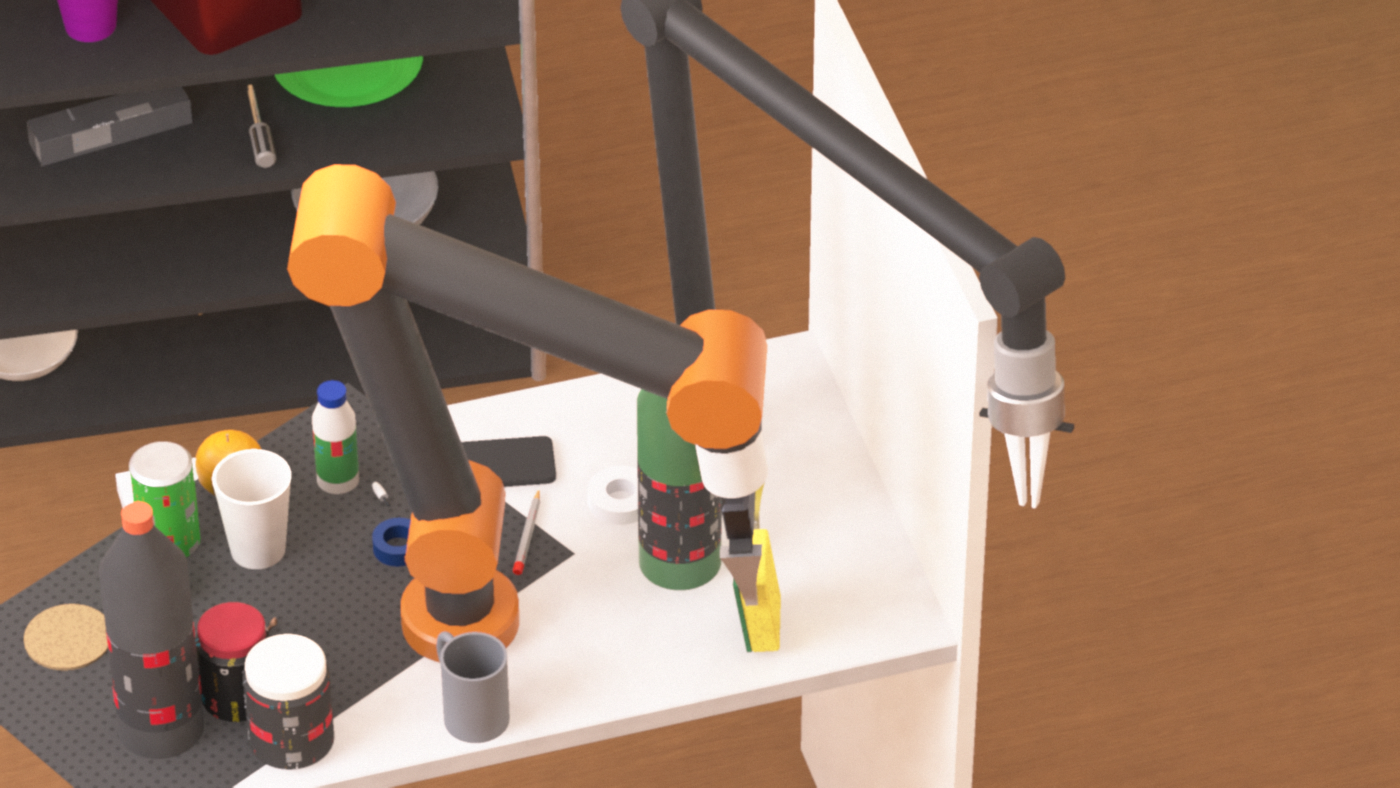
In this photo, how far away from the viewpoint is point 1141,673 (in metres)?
6.088

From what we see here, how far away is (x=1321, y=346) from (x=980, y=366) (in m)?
1.725

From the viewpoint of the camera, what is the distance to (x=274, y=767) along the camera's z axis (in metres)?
5.024

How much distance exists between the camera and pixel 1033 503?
490.3 centimetres

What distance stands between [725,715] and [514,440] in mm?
790

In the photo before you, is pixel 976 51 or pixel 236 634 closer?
pixel 236 634

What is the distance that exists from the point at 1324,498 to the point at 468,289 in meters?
1.833

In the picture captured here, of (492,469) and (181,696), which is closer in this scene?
(181,696)

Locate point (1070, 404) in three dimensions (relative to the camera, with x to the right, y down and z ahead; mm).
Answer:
(481, 14, 6432)

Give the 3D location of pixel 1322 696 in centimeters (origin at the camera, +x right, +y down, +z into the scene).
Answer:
(76.1, 37.0, 606.0)

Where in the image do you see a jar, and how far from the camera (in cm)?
(288, 702), 495.9 cm

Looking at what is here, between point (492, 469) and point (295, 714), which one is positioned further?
point (492, 469)

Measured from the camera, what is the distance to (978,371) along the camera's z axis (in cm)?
487.7

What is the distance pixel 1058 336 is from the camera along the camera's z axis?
652.5cm

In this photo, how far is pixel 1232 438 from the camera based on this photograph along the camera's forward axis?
638.6cm

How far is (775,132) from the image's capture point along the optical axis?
6.823 metres

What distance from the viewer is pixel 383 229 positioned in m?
4.783

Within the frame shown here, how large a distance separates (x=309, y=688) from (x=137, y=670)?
172mm
